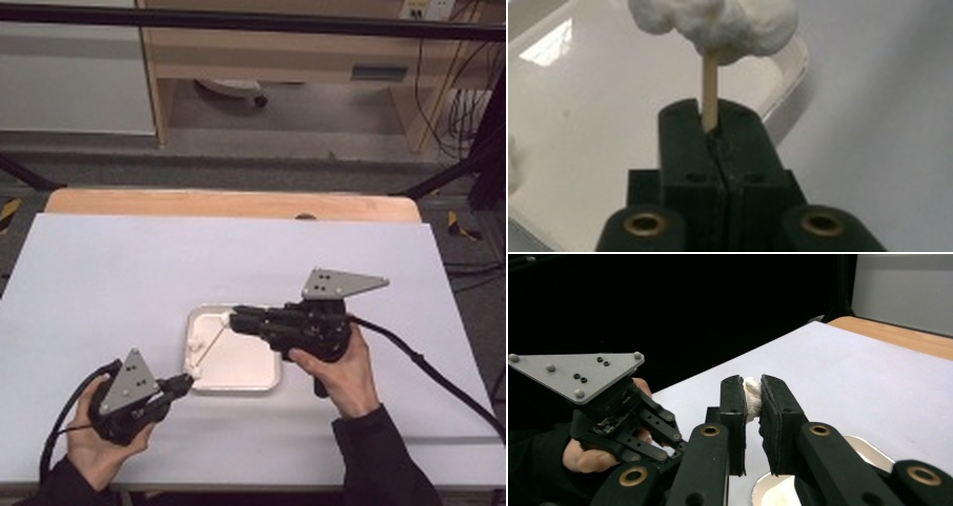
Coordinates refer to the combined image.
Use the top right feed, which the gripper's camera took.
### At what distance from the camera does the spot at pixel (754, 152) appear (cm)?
9.1 centimeters

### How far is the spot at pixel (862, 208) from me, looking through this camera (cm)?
20.6 centimeters

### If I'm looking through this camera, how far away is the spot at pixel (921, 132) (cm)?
23.3 centimeters

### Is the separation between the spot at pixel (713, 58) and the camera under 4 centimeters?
no

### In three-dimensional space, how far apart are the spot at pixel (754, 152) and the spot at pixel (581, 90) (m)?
0.163 meters

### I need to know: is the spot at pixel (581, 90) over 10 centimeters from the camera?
yes

